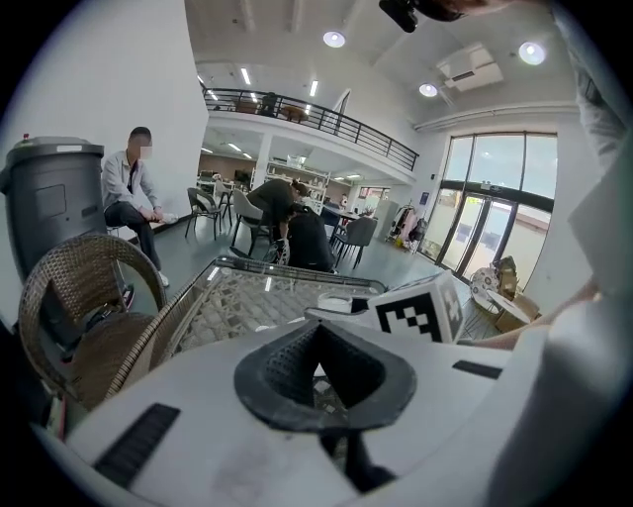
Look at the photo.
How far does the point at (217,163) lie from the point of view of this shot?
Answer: 547.9 cm
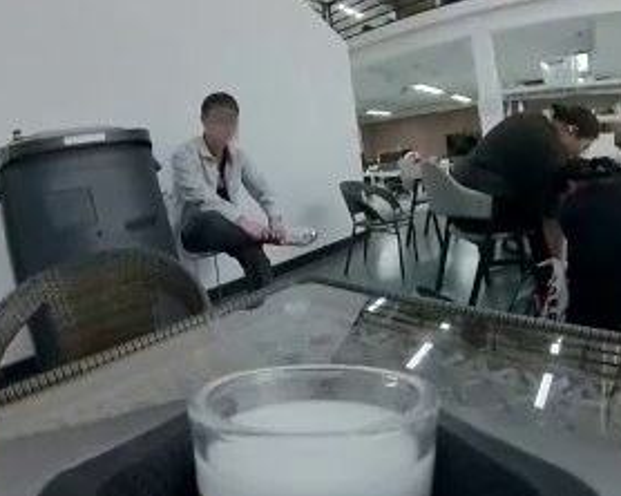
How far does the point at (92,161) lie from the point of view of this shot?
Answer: 87.5 cm
